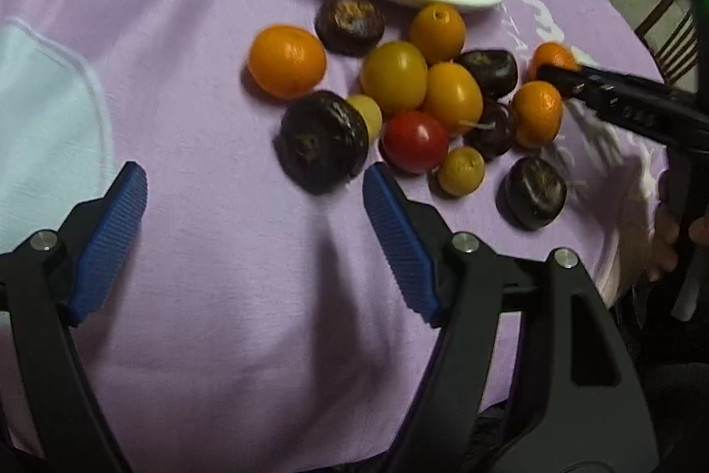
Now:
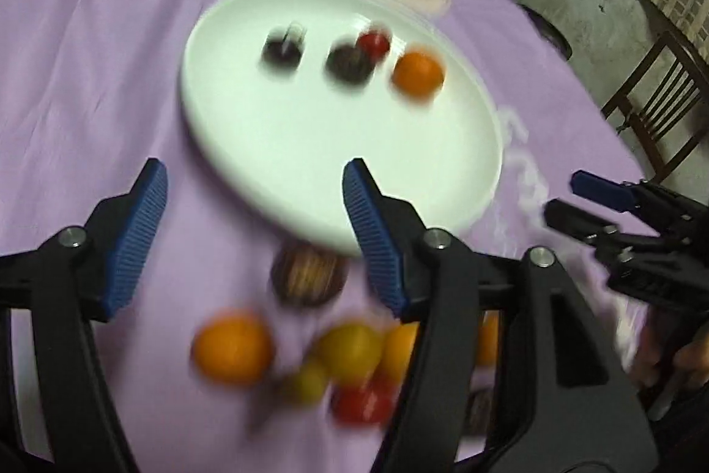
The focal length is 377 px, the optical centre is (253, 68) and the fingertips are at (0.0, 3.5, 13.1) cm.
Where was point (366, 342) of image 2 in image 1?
[411, 58]
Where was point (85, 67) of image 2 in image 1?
out of view
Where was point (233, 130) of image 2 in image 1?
out of view
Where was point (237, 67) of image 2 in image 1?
out of view
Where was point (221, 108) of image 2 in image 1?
out of view
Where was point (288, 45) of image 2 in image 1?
out of view
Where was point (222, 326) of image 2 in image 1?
[280, 26]
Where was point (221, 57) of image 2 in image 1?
out of view
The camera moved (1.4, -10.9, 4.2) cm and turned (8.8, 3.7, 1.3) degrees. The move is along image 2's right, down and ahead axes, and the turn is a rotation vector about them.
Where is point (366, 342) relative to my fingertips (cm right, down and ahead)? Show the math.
In image 1: (411, 58)
Lens distortion: too large to triangulate
Depth ≈ 13.8 cm
Right of the camera ≈ 5.4 cm
Down from the camera ≈ 13.1 cm
Offset = (right, down, depth) − fingertips = (5.4, 13.1, 13.8) − (0.0, 3.5, 13.1) = (5.4, 9.6, 0.7) cm
Between the fingers? no
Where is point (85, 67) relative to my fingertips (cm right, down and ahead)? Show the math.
In image 1: out of view, so can't triangulate
Depth ≈ 26.7 cm
Right of the camera ≈ -12.7 cm
Down from the camera ≈ -0.1 cm
Offset = (right, down, depth) − fingertips = (-12.7, -0.1, 26.7) − (0.0, 3.5, 13.1) = (-12.7, -3.6, 13.6) cm
Between the fingers? no
